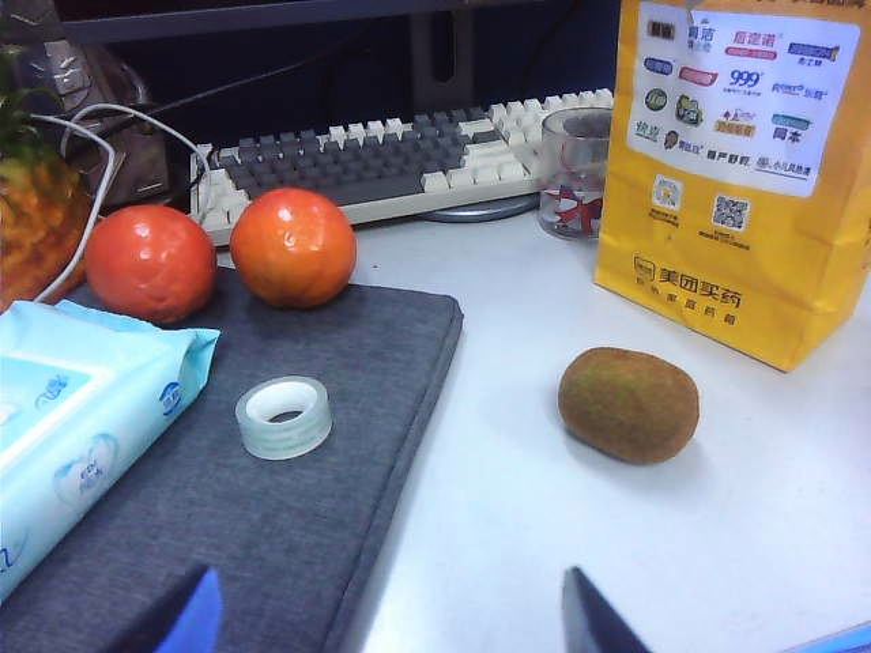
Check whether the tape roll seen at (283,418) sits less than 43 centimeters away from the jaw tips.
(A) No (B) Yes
(B) Yes

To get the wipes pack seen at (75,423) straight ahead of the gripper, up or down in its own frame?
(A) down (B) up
(A) down

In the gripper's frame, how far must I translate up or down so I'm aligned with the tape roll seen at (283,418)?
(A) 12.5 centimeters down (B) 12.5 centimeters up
(A) 12.5 centimeters down

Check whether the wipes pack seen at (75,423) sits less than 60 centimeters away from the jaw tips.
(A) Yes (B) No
(A) Yes

